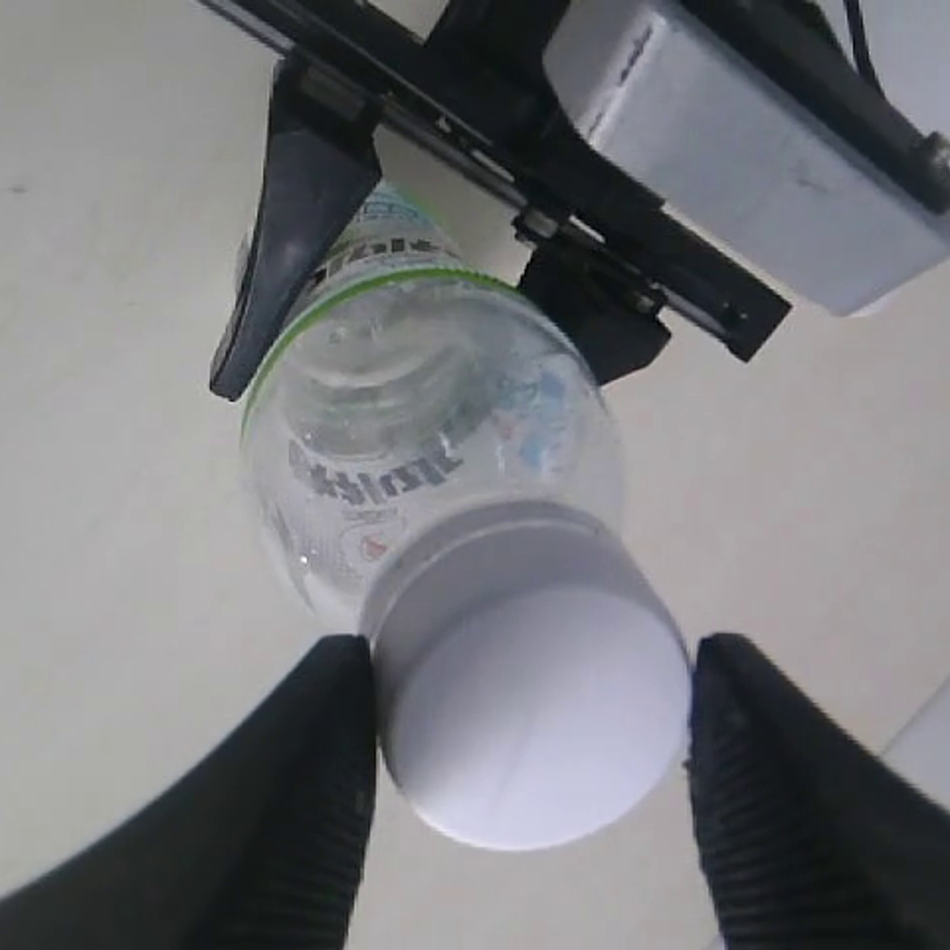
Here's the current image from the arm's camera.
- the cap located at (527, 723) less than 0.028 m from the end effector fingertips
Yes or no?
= yes
